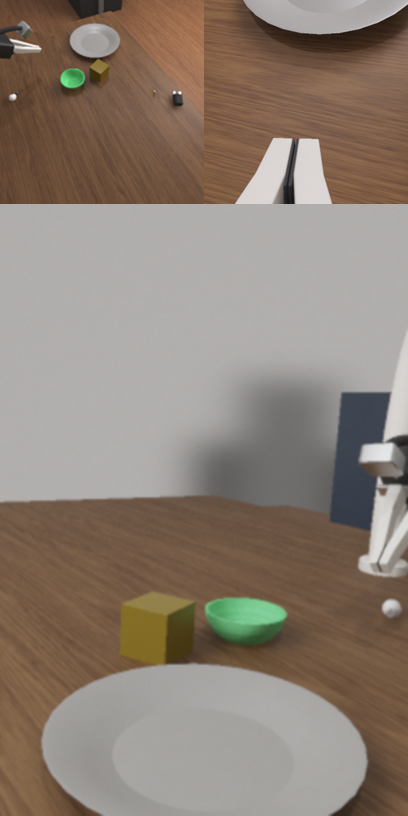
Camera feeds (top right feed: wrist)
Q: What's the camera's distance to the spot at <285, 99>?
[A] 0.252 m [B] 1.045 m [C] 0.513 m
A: A
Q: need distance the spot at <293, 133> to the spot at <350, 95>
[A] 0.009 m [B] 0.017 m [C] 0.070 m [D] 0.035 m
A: C
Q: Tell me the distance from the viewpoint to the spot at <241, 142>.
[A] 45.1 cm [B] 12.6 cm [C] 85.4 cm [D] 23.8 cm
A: D
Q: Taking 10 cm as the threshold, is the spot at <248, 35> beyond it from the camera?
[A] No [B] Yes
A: B
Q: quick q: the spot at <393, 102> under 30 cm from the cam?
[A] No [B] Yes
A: B
